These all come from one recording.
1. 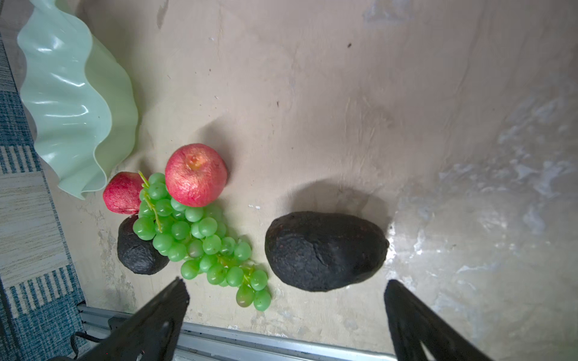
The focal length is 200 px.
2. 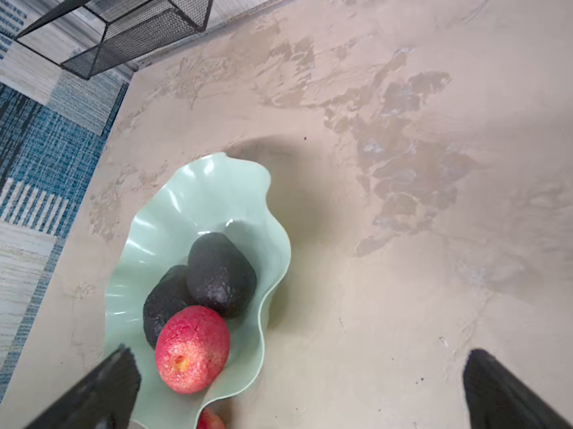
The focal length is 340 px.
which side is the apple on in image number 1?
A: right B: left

B

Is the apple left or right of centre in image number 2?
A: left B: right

A

